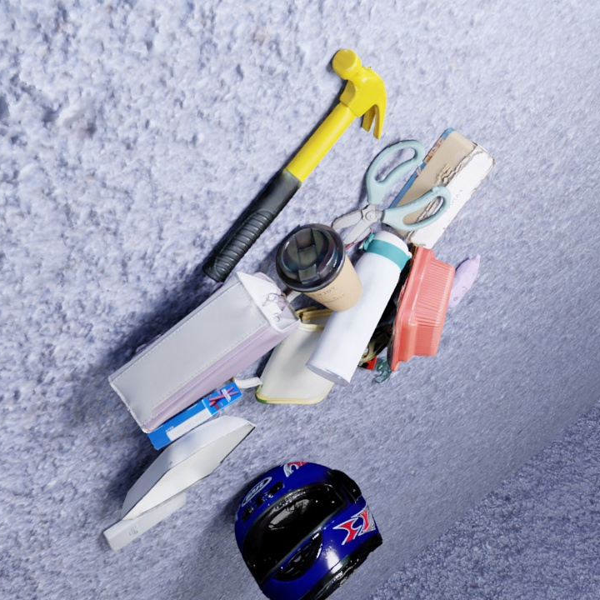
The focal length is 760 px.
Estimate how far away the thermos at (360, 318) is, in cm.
108.5
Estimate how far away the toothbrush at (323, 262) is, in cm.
106.6
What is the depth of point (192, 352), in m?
0.858
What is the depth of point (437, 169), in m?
1.076
